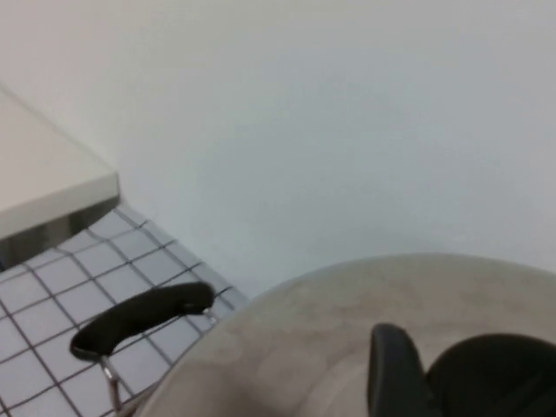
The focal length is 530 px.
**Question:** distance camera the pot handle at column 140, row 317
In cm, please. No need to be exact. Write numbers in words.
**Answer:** Twenty-nine centimetres.

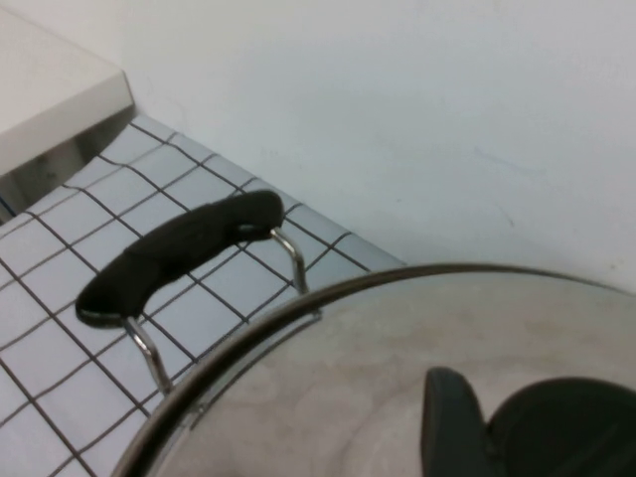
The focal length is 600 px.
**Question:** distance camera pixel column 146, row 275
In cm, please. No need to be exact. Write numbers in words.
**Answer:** Twenty-one centimetres.

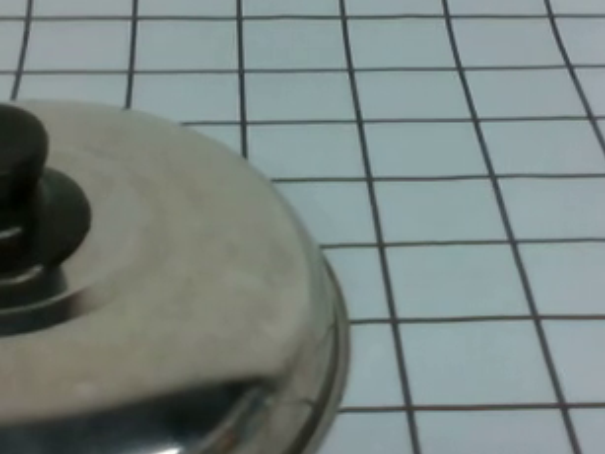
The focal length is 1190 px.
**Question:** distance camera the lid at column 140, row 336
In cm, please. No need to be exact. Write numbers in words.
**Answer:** Thirty-four centimetres.

